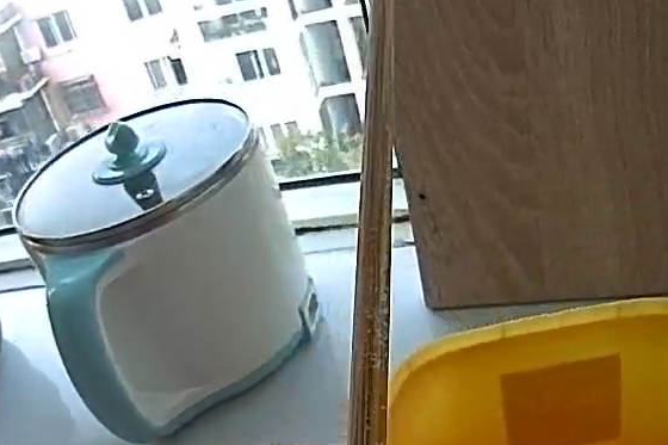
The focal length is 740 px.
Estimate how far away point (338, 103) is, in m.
0.579
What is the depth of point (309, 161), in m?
0.616
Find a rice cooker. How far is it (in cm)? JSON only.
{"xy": [160, 240], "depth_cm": 39.4}
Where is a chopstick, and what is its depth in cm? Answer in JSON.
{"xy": [378, 137], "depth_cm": 16.4}
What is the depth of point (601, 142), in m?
0.419
